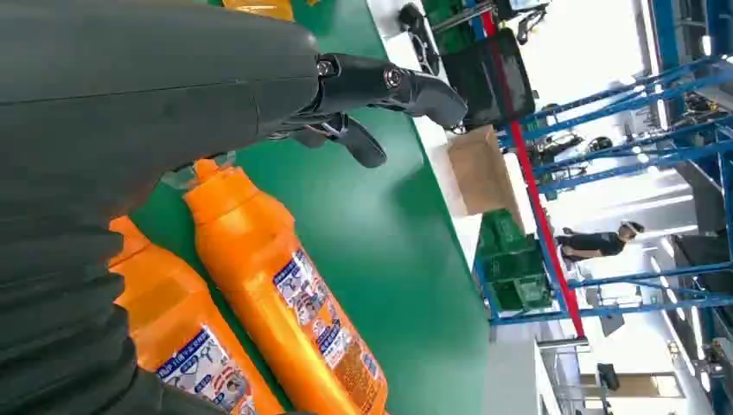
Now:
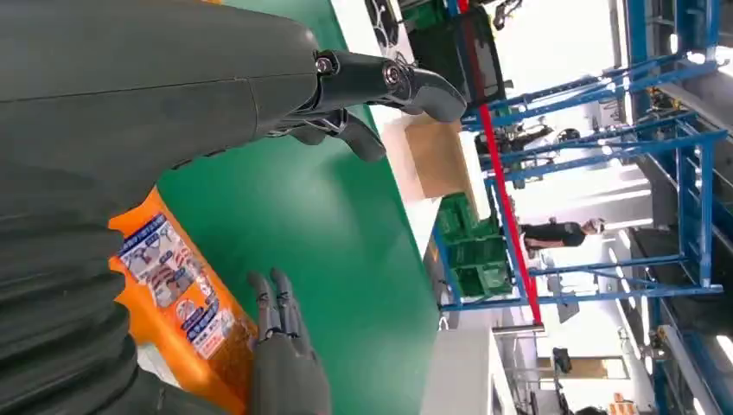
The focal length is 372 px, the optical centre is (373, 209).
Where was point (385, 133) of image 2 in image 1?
[434, 157]
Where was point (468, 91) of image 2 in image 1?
[497, 106]
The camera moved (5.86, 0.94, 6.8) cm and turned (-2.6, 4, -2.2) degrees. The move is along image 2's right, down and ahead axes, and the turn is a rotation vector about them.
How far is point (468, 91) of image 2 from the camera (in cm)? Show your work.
Same point in image 1: (497, 106)
Lens distortion: small
Without the rotation = (497, 106) rotated by (2.6, -4, 2.2) degrees = (474, 94)
Shift in x = 474 − 468 = 6 px, too small to triangulate
Depth ≈ 203.5 cm
